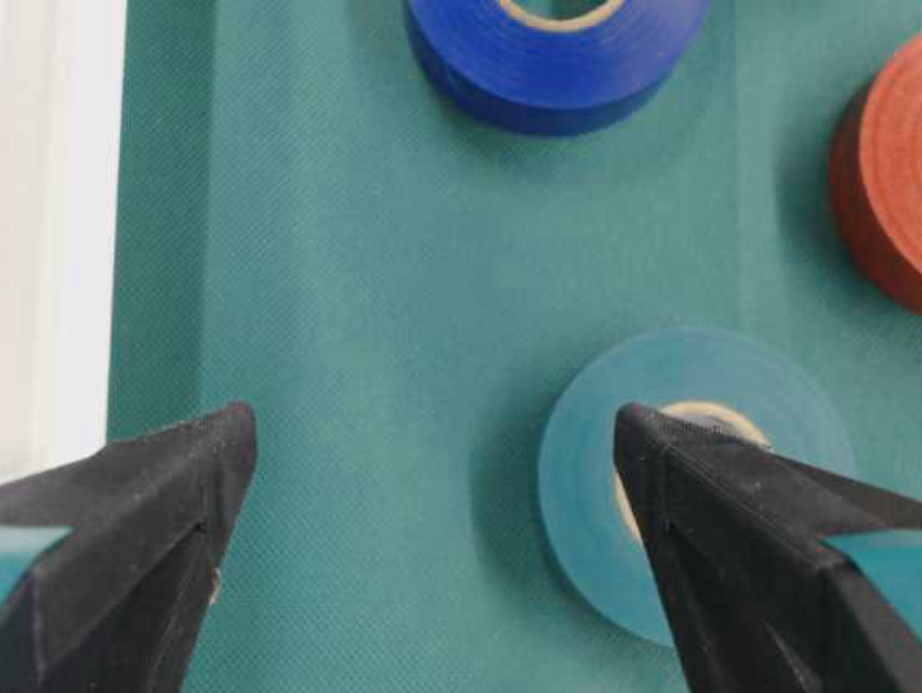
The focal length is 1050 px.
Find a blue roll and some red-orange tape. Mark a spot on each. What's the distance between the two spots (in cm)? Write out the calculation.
Blue roll: pixel (525, 73), depth ≈ 24.3 cm
Red-orange tape: pixel (890, 140), depth ≈ 24.2 cm
Offset across the image ≈ 8.6 cm
Depth offset = 24.3 - 24.2 = 0.1 cm
Distance = √(offset across the image² + depth offset²) = √(8.6² + 0.1²) = 8.6 cm
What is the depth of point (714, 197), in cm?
25.8
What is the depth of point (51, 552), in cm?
10.0
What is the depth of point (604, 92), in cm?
24.3
